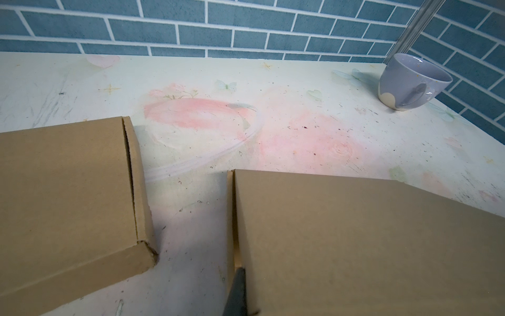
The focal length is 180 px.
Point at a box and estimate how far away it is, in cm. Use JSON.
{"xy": [77, 241], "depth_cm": 12.4}
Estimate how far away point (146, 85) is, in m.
0.313
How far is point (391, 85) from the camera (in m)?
0.384
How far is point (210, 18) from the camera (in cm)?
38.7
